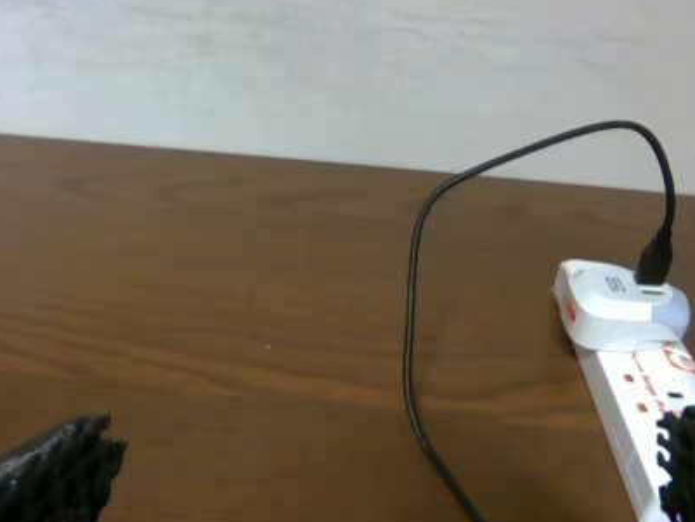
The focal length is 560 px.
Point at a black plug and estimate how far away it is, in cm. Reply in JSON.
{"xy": [656, 255], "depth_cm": 33.7}
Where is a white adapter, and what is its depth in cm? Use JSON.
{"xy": [626, 318], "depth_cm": 32.2}
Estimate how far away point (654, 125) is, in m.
0.58
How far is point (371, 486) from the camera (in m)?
0.27
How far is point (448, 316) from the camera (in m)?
0.39
